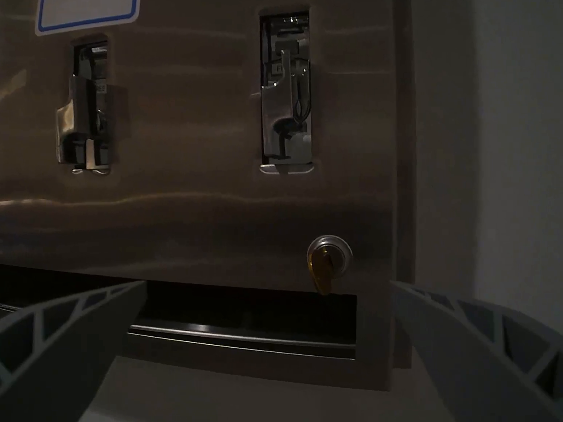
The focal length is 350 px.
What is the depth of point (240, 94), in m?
0.190
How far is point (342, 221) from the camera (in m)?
0.182
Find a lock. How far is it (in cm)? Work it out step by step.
Position in the image: (327, 253)
Edge pixels: (312, 278), (341, 238)
Span in pixels = sqrt((341 - 312)^2 + (278 - 238)^2) = 49 px
Actual span: about 2.5 cm
Distance = focal length * actual span / span in pixels = 350 * 2.5 / 49 = 17.9 cm
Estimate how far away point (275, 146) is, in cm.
18.6
